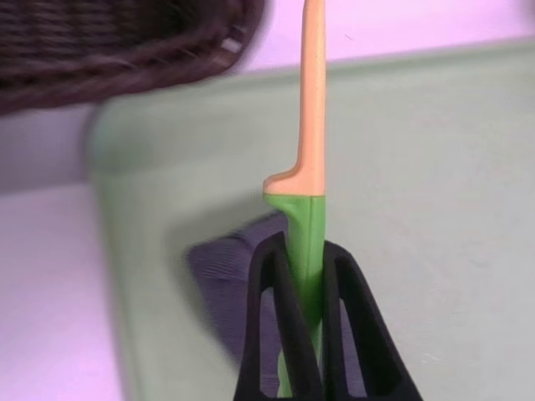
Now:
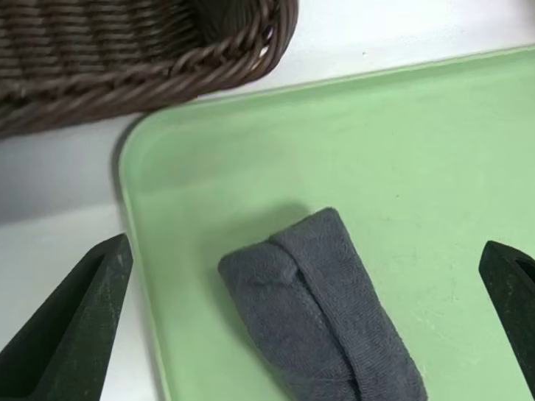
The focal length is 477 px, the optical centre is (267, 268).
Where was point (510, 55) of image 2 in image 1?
[500, 49]
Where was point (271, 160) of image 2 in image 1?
[246, 146]
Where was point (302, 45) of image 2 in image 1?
[283, 27]
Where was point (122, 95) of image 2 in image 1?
[78, 85]
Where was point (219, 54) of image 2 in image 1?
[182, 47]
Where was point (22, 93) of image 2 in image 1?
out of view
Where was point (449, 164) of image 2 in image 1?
[428, 160]
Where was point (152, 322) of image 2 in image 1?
[118, 306]
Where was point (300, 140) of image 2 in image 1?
[276, 127]
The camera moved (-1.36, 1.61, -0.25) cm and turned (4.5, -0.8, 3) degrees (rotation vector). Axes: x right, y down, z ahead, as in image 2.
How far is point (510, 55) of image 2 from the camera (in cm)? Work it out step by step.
Same point in image 1: (500, 49)
Lens distortion: small
With the camera's turn undone = (500, 49) rotated by (-4.5, 0.8, -3) degrees = (490, 80)
Parallax in y = 80 - 55 = 25 px
Pixels from centre = 80 - 268 = -188 px
Depth = (focal length × move down - pixels from centre × move ahead) / parallax = (477 × 1.61 - (-188) × (-0.25)) / 25 = (767.97 - 47) / 25 = 720.97 / 25 = 28.8 cm
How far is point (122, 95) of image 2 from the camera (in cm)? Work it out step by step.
Same point in image 1: (78, 85)
Lens distortion: small
With the camera's turn undone = (78, 85) rotated by (-4.5, 0.8, -3) degrees = (82, 137)
Parallax in y = 137 - 95 = 42 px
Pixels from centre = 137 - 268 = -131 px
Depth = (focal length × move down - pixels from centre × move ahead) / parallax = (477 × 1.61 - (-131) × (-0.25)) / 42 = (767.97 - 32.75) / 42 = 735.22 / 42 = 17.5 cm
